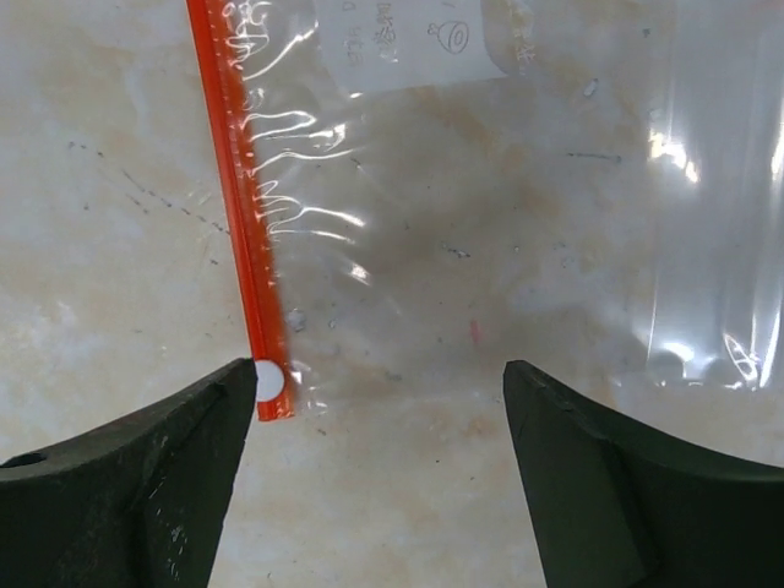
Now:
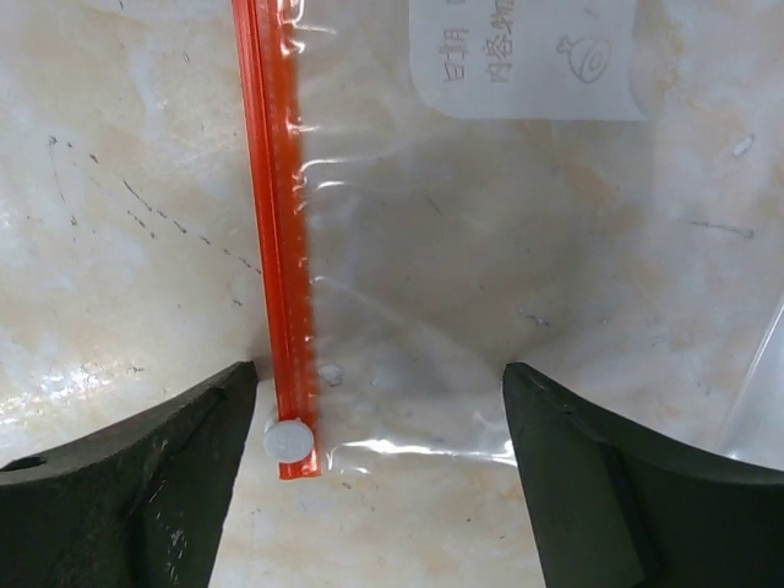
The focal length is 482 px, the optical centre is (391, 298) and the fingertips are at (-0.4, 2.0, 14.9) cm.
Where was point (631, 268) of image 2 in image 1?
[527, 199]
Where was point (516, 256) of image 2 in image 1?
[430, 198]
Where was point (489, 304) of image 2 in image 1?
[416, 242]
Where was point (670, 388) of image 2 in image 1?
[590, 307]
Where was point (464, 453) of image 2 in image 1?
[422, 390]
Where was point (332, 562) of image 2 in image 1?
[319, 518]
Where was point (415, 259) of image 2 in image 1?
[350, 209]
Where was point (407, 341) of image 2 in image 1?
[353, 283]
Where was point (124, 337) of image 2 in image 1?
[126, 302]
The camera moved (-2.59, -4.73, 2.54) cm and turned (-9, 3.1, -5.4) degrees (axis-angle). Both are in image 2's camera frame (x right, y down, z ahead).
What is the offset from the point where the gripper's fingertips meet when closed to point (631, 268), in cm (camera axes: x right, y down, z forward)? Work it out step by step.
In image 1: (527, 199)
Lens distortion: small
With the camera's turn undone = (527, 199) rotated by (9, -3.1, 5.4) degrees = (517, 132)
Parallax in y = 132 - 268 = -136 px
Pixels from centre = 132 - 298 = -166 px
Depth = (focal length × move down - pixels from centre × move ahead) / parallax = (482 × (-4.73) - (-166) × 2.54) / (-136) = (-2279.86 - (-421.64)) / (-136) = -1858.22 / (-136) = 13.7 cm
Right of the camera = (x - centre x) × depth / focal length = (631 - 391) × 13.7 / 482 = 6.8 cm
Down from the camera = (y - centre y) × depth / focal length = (268 - 298) × 13.7 / 482 = -0.9 cm
Offset = (right, down, depth) - fingertips = (6.8, -0.9, 13.7) - (-0.4, 2.0, 14.9) = (7.2, -2.9, -1.2) cm
If I closed now, would that point be between the fingertips? no
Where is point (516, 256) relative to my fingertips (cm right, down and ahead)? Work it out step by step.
In image 1: (430, 198)
Lens distortion: small
With the camera's turn undone = (430, 198) rotated by (9, -3.1, 5.4) degrees = (418, 119)
Parallax in y = 119 - 256 = -137 px
Pixels from centre = 119 - 298 = -179 px
Depth = (focal length × move down - pixels from centre × move ahead) / parallax = (482 × (-4.73) - (-179) × 2.54) / (-137) = (-2279.86 - (-454.66)) / (-137) = -1825.2 / (-137) = 13.3 cm
Right of the camera = (x - centre x) × depth / focal length = (516 - 391) × 13.3 / 482 = 3.4 cm
Down from the camera = (y - centre y) × depth / focal length = (256 - 298) × 13.3 / 482 = -1.2 cm
Offset = (right, down, depth) - fingertips = (3.4, -1.2, 13.3) - (-0.4, 2.0, 14.9) = (3.8, -3.2, -1.6) cm
If I closed now, would that point be between the fingertips? no
